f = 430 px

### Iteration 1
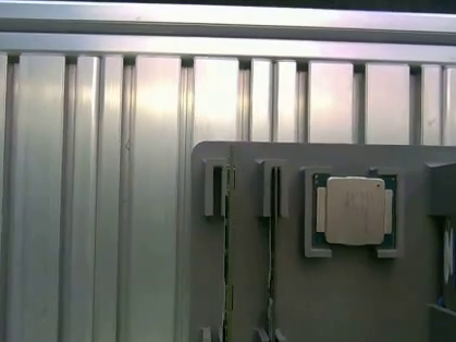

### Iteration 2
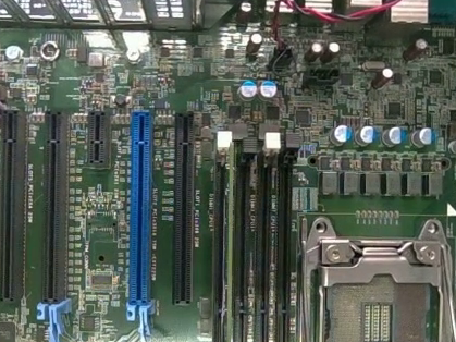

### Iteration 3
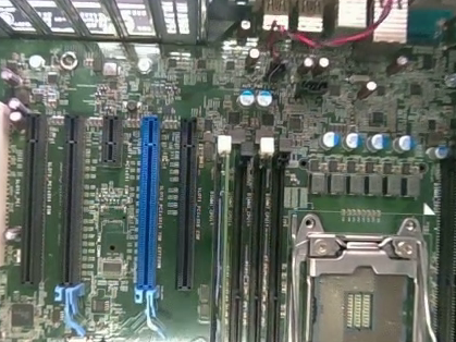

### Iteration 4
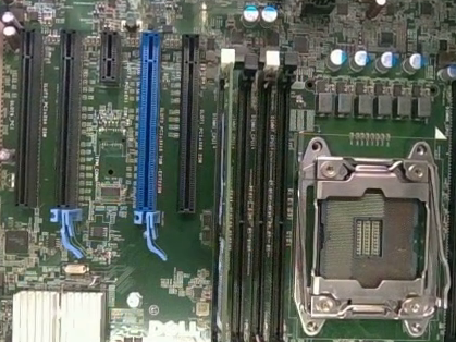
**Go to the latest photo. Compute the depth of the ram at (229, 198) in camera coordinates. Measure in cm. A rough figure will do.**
22 cm

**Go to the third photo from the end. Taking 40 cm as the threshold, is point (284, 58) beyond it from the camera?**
no

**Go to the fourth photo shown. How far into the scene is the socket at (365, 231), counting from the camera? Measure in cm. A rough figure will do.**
23 cm

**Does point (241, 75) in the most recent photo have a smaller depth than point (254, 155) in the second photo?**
no

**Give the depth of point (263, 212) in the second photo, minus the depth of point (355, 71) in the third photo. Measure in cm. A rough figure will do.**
-4 cm

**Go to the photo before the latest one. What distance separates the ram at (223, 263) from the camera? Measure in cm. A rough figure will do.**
23 cm

